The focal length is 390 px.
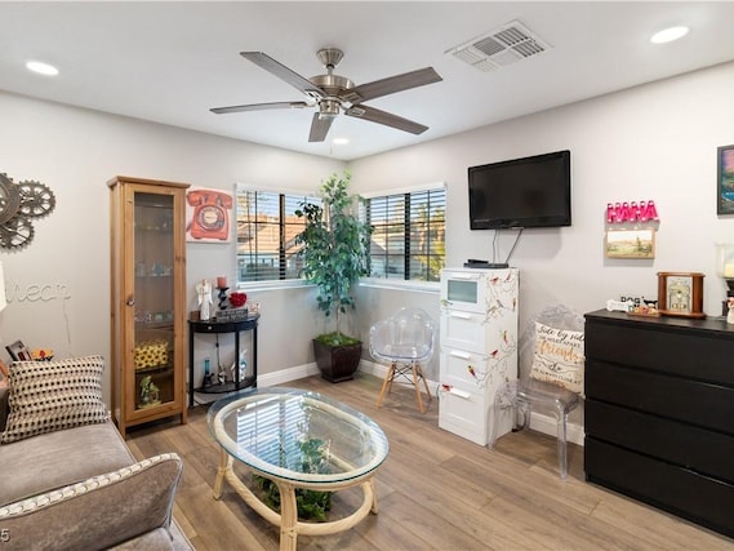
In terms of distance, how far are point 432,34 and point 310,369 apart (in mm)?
3621

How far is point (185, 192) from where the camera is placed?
10.6 feet

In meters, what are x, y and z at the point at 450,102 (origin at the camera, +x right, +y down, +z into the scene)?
(0.63, -1.31, 3.01)

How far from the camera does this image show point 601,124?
2.95 meters

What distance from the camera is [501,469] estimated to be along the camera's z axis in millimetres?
2713

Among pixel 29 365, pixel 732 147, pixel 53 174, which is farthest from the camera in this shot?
pixel 53 174

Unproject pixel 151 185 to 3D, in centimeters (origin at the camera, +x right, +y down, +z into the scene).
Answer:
(-173, -72, 306)

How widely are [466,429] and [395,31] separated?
279 cm

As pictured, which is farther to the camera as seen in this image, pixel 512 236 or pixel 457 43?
pixel 512 236

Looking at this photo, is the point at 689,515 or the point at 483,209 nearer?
the point at 689,515

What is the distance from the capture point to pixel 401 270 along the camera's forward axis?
4.43 m

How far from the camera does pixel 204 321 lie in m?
3.50

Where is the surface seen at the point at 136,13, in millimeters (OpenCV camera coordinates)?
(-1117, -1264, 1839)

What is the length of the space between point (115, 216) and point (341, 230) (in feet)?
6.91

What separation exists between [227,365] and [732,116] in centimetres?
429

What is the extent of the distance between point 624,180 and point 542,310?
112cm

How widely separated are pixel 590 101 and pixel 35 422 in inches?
161

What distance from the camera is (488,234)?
3623 mm

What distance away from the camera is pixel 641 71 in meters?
2.56

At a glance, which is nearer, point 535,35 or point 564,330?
point 535,35

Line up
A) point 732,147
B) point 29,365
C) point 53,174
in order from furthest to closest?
1. point 53,174
2. point 732,147
3. point 29,365

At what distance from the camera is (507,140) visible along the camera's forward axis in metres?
3.43

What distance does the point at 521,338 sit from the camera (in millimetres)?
3386
